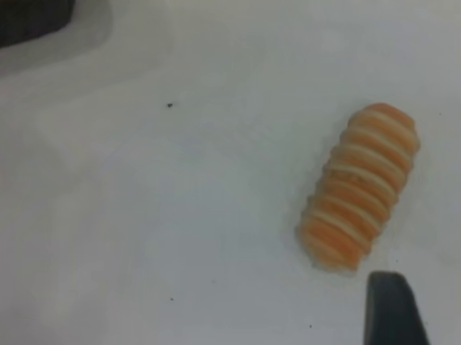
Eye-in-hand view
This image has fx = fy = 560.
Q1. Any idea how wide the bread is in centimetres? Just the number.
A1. 6.1

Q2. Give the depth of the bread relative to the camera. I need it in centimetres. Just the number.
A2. 41.6

